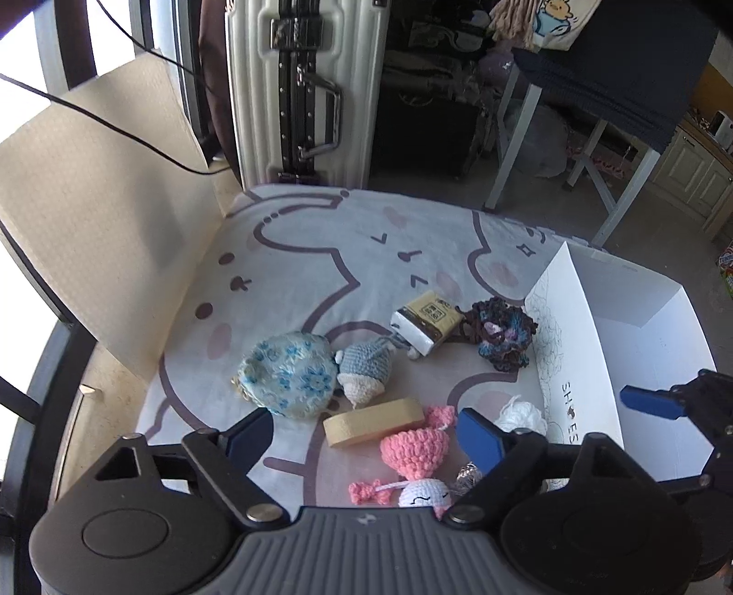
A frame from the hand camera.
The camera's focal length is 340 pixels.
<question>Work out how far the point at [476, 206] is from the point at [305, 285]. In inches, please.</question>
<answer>roughly 23.7 inches</answer>
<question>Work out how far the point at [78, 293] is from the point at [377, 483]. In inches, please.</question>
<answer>roughly 12.9 inches</answer>
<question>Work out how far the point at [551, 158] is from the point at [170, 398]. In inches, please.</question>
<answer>roughly 47.1 inches</answer>
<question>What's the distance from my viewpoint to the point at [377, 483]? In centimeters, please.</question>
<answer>roughly 27.6 centimeters</answer>
